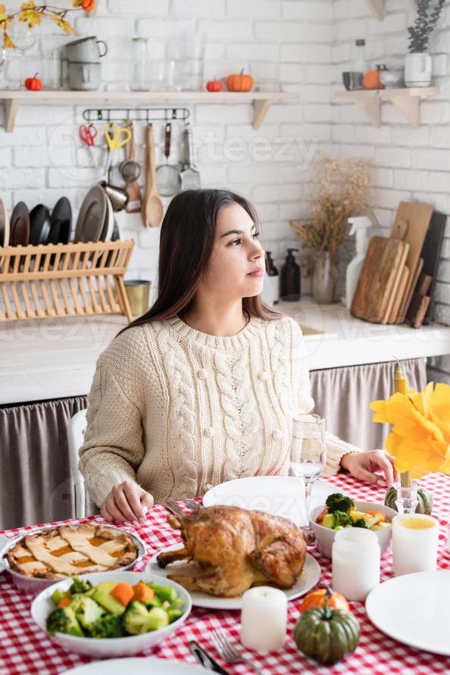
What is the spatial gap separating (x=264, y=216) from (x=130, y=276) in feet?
1.98

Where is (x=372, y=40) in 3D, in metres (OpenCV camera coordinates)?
(0.54, -1.10, 3.36)

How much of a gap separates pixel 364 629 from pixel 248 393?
2.49 feet

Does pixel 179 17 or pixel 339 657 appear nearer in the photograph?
pixel 339 657

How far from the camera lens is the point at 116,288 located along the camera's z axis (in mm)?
3177

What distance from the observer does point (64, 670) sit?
1108 mm

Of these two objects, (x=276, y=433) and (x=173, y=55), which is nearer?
(x=276, y=433)

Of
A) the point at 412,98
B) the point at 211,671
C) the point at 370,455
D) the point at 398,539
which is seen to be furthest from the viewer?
the point at 412,98

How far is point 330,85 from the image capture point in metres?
3.65

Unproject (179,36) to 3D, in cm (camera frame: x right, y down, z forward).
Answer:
(-16, -110, 331)

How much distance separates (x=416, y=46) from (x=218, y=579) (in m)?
2.30

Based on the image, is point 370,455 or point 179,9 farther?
point 179,9

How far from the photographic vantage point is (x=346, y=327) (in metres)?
3.20

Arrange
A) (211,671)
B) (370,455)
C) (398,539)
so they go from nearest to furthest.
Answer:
(211,671)
(398,539)
(370,455)

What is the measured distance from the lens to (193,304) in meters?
1.98

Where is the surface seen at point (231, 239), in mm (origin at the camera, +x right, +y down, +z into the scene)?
(14, -209, 1928)

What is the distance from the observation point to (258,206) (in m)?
3.59

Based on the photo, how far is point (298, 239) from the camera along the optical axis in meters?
3.68

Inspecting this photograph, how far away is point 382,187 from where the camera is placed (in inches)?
134

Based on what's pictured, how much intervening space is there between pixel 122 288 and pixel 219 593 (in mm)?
1961

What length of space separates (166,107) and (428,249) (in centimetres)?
109

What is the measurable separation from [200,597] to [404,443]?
0.38 m

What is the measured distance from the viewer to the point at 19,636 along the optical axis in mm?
1200
